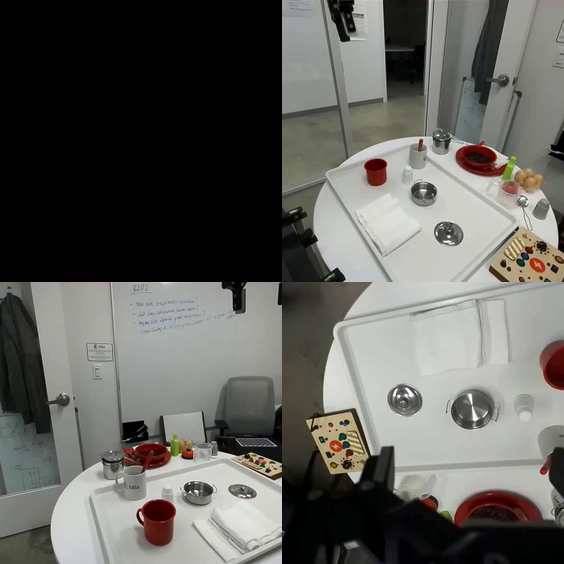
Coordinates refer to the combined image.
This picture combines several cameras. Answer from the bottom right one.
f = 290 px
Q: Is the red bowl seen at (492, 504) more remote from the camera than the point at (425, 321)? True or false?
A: true
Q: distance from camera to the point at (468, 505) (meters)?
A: about 0.862 m
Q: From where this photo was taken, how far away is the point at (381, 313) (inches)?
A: about 25.6 in
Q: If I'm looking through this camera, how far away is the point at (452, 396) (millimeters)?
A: about 728 mm
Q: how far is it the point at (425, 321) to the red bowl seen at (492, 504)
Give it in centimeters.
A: about 52.0 cm
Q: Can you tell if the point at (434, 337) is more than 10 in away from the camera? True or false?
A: true
